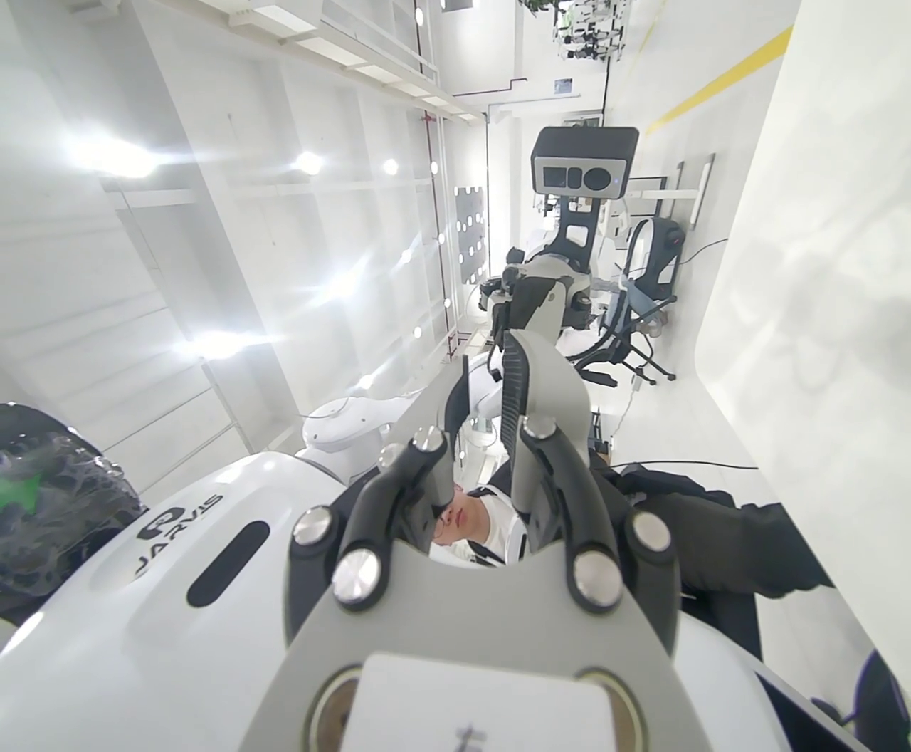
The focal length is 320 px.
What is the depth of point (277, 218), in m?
3.70
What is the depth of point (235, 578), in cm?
27.2
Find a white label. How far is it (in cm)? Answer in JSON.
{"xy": [409, 703], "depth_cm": 4.6}
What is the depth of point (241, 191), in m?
3.36
